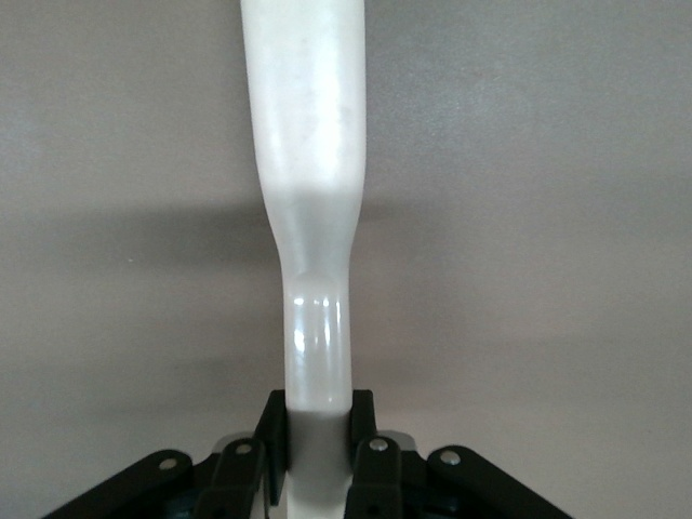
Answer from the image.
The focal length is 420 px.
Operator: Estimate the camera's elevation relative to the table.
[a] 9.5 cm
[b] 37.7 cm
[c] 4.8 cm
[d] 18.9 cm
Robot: d
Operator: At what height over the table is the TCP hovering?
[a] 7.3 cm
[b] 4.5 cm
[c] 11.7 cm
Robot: b
